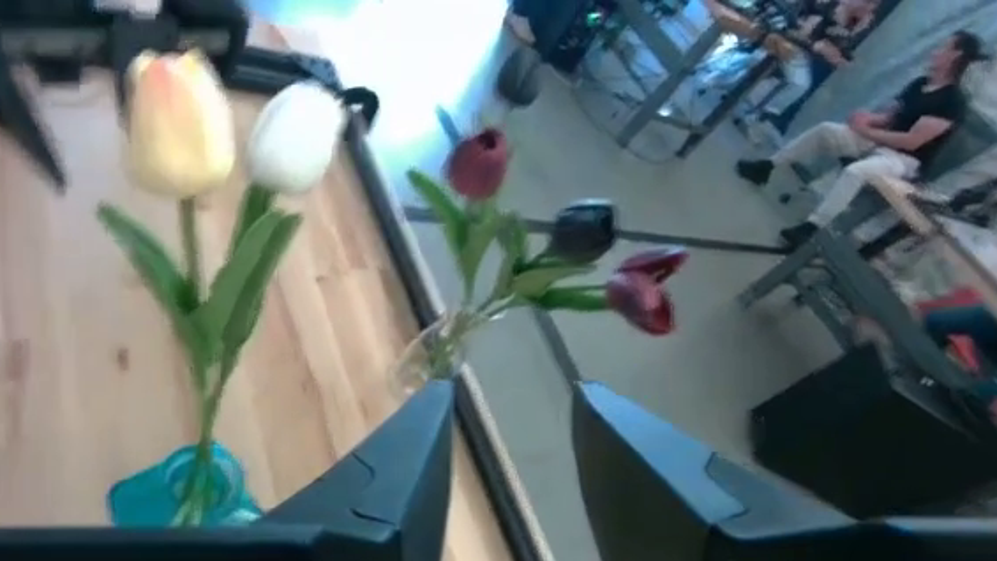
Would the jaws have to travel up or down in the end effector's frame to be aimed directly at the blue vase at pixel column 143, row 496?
down
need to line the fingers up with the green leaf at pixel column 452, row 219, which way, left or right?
left
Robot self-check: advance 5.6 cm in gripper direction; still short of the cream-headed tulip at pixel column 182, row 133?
yes
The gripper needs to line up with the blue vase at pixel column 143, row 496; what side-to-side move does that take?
left by 19.6 cm
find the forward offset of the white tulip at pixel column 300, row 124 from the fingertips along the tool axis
14.8 cm
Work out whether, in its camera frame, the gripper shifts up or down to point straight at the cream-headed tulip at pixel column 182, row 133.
up
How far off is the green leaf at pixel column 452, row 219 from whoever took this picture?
36.9 cm
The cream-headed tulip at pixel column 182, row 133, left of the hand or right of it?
left
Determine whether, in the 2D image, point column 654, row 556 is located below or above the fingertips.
below
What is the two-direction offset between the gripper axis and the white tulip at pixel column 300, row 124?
left by 8.0 cm / up by 4.6 cm
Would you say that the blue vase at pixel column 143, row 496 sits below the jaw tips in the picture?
yes
